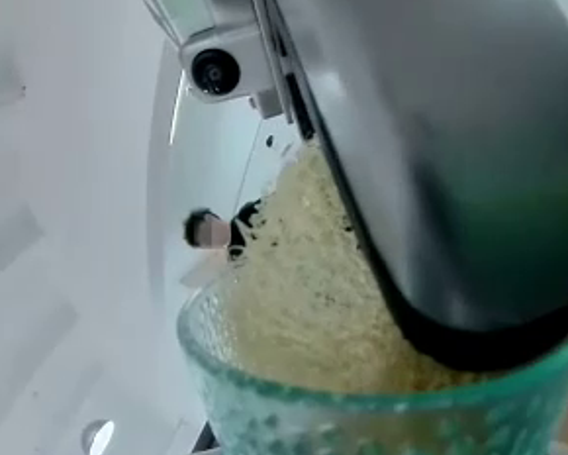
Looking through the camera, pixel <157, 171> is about 2.1 m away.
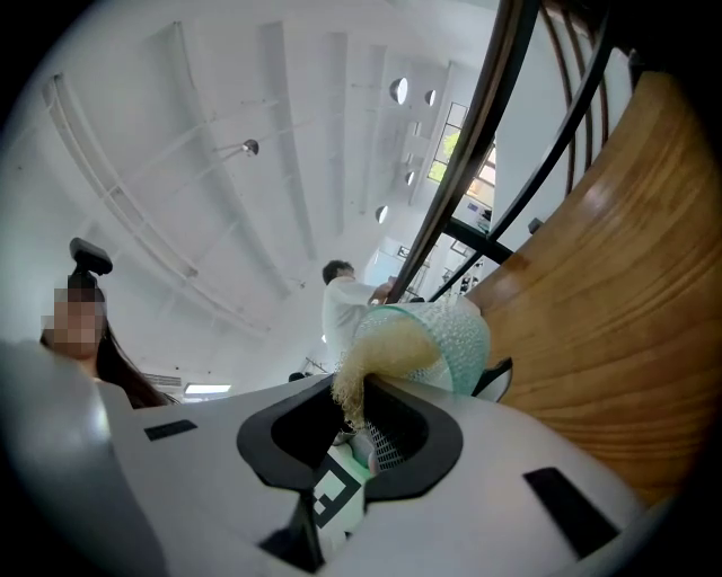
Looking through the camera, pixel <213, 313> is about 2.6 m away.
